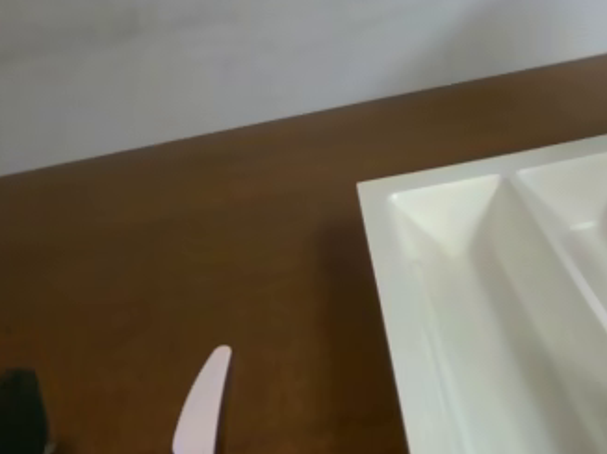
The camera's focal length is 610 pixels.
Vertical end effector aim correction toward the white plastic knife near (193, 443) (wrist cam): Down
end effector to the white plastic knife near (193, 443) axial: 14.0 cm
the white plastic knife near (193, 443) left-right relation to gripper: Left
